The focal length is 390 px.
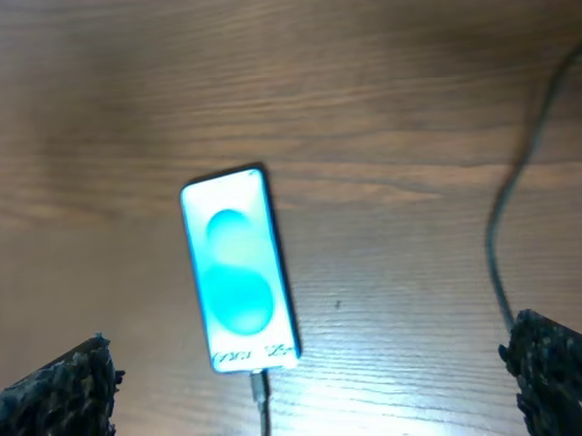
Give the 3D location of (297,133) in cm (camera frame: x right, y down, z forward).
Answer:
(0.6, -6.7, 31.3)

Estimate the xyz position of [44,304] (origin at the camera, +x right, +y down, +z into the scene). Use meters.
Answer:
(-0.238, 0.084, 0.380)

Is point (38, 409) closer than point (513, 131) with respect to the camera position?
Yes

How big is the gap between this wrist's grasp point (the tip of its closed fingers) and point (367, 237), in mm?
209

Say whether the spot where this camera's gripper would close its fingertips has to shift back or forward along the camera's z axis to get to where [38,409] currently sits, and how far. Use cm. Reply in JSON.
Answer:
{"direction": "back", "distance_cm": 2.4}

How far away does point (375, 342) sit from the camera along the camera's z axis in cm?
29.3

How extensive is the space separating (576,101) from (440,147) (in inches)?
3.58

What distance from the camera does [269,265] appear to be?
1.010 ft

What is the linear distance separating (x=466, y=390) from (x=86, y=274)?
334mm

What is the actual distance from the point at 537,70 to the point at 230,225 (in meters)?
0.248

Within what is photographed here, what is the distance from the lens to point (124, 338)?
354 mm

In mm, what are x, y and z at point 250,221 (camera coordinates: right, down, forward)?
(-32, 2, 313)

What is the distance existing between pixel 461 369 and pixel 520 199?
12.6 cm

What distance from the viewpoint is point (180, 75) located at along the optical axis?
1.127 ft

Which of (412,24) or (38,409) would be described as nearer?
(38,409)

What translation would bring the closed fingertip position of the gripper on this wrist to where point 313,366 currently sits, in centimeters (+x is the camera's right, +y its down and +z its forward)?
(1.7, 8.1, 21.0)

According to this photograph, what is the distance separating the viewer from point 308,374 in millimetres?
306

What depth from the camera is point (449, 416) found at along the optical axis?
27.7 cm

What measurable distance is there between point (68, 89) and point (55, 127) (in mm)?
40

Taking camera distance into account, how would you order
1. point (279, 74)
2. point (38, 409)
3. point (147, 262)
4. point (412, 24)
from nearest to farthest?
point (38, 409) → point (412, 24) → point (279, 74) → point (147, 262)

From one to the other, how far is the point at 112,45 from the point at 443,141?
30.7cm

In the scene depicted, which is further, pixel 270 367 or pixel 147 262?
pixel 147 262

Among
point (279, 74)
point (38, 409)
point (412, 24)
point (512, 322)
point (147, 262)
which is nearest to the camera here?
point (38, 409)

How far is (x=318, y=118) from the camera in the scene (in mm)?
308

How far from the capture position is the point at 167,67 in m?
0.347

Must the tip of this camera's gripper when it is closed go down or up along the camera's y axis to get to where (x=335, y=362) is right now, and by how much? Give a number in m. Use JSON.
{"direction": "down", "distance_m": 0.076}

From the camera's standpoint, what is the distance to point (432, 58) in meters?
0.285
